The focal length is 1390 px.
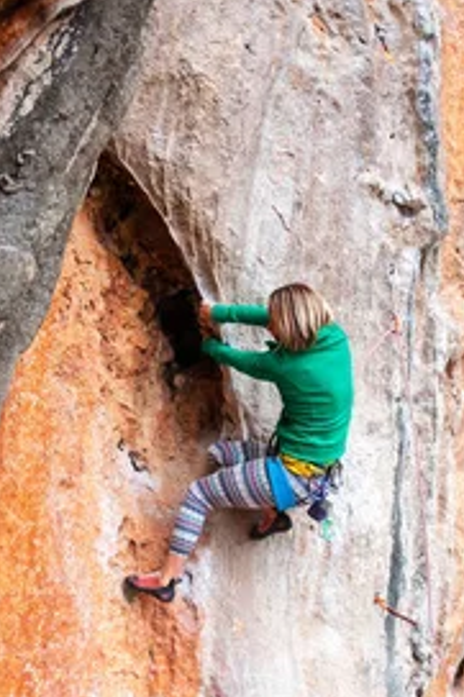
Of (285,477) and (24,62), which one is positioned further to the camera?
(285,477)

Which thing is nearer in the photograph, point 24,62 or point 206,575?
point 24,62

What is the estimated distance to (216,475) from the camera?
21.5 ft

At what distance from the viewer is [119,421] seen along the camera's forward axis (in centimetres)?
679

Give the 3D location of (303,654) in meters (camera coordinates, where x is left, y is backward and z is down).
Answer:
(-0.37, -7.10, 1.57)

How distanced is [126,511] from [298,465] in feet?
3.03

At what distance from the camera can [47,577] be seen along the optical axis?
6.36 m

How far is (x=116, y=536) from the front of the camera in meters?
6.72

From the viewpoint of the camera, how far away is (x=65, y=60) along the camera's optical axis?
5.04 meters

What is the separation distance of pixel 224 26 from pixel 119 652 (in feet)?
10.0

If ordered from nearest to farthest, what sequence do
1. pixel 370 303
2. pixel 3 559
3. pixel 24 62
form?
pixel 24 62 < pixel 3 559 < pixel 370 303

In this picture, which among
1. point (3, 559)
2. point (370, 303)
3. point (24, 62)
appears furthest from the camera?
point (370, 303)

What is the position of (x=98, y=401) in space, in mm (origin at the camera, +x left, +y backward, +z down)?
(641, -6680, 252)

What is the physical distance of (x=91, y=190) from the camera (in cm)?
653

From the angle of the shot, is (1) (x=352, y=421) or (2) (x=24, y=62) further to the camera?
(1) (x=352, y=421)

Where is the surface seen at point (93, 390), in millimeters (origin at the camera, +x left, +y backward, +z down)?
(663, -6651, 202)

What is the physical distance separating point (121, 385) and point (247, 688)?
1648mm

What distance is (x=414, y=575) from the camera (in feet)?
25.1

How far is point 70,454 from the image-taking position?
21.4ft

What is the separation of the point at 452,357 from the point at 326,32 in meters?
1.93

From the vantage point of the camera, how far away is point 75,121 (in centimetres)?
521

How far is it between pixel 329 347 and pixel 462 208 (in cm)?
214

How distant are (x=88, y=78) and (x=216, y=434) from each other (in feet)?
7.83
